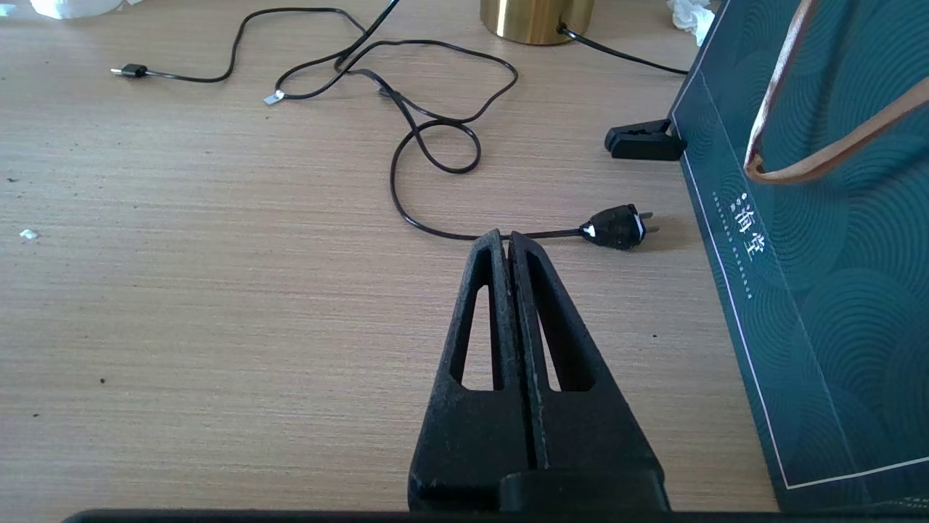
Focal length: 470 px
The real-world width of the black clip at pixel column 636, row 142 is close to 0.033 metres.
From one end to the other, the black clip at pixel column 636, row 142 is roughly 0.070 metres.
Along the camera's viewing axis, the black plug at pixel column 614, row 229 is 0.367 metres out.
